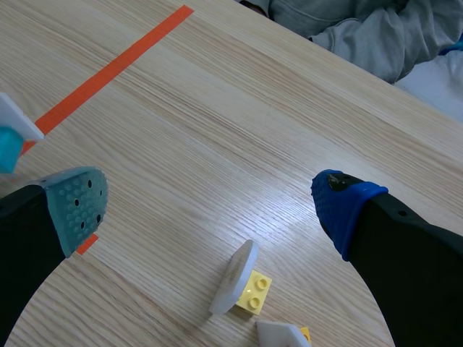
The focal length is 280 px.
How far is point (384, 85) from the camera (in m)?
0.407
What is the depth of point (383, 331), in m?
0.262
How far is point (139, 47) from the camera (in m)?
0.362
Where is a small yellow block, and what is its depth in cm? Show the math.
Position in the image: (253, 296)
Opposite edges: (247, 310), (263, 275)
Size in the image = sqrt((263 - 247)^2 + (310 - 275)^2) = 38 px
Real size: about 3.0 cm
Depth = focal length * real size / size in the image = 280 * 3.0 / 38 = 22.1 cm
